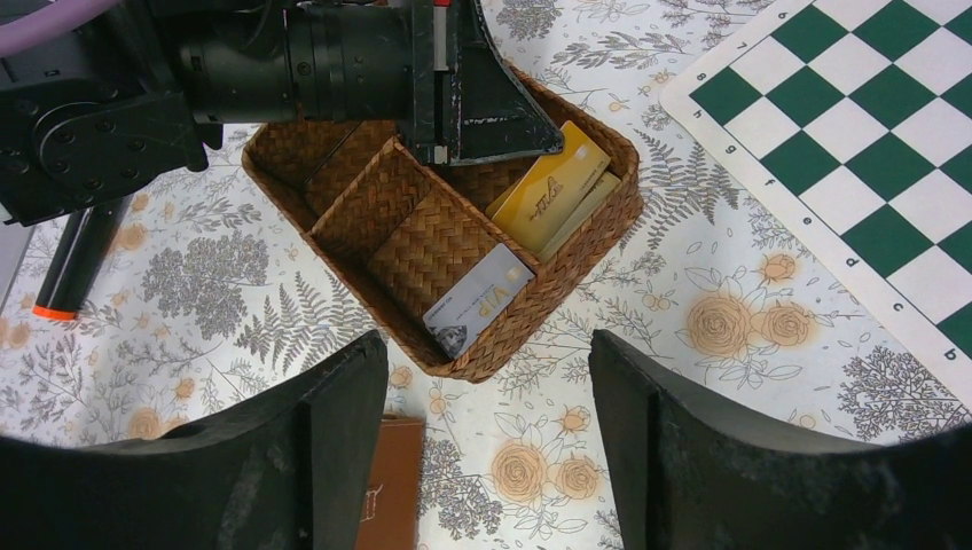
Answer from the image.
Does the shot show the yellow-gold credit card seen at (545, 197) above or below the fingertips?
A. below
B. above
B
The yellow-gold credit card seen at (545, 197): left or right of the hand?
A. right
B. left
A
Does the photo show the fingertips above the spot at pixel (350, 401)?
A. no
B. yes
B
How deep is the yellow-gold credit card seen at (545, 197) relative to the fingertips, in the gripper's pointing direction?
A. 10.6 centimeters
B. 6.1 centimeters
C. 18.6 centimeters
C
